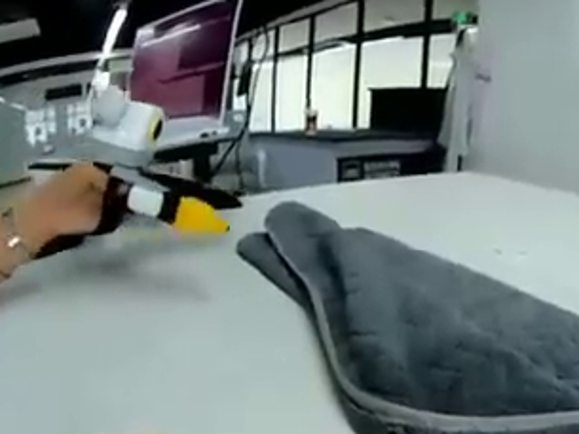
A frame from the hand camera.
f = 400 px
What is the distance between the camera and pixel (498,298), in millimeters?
Roughly 306 mm from the viewpoint.
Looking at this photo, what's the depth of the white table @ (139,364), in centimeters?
Approximately 25.4 cm.
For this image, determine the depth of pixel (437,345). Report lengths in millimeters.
I'd say 233 mm.
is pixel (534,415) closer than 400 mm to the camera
Yes.
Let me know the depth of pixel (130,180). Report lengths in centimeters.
It's roughly 35.8 cm from the lens.
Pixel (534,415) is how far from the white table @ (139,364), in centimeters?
approx 24.7 cm
